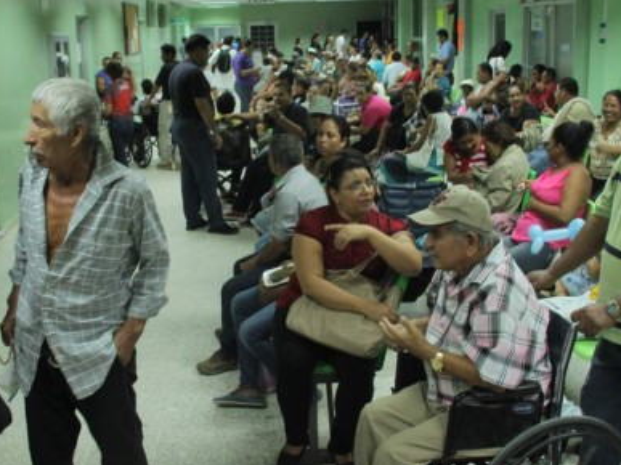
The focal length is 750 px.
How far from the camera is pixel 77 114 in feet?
6.44

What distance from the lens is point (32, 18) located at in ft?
25.2

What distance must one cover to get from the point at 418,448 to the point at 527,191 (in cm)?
260

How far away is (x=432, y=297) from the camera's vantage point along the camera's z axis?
2487 mm

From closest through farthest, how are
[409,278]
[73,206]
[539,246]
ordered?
1. [73,206]
2. [409,278]
3. [539,246]

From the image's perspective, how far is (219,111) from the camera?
821cm

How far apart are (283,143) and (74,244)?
198 cm

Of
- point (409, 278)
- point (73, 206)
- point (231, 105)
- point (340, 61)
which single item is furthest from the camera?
point (340, 61)

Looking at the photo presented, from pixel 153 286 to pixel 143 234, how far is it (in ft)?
0.50

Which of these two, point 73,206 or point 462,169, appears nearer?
point 73,206

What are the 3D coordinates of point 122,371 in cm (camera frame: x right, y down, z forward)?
(-54, 40, 214)

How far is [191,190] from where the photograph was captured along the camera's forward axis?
22.1ft

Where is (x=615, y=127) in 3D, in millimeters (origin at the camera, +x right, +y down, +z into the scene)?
(2294, -796, 5798)

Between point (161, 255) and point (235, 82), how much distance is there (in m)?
12.3

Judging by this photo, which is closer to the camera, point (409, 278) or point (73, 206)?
point (73, 206)

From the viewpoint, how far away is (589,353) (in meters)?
2.94

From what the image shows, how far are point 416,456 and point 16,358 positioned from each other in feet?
3.91

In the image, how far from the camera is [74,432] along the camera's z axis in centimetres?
228

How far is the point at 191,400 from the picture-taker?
3.58 metres

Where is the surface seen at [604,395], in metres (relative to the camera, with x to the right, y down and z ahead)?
(0.93, 0.51, 2.47)

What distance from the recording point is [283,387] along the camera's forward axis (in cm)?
283

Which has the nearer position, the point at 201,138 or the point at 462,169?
the point at 462,169

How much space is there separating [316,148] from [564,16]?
24.7 ft
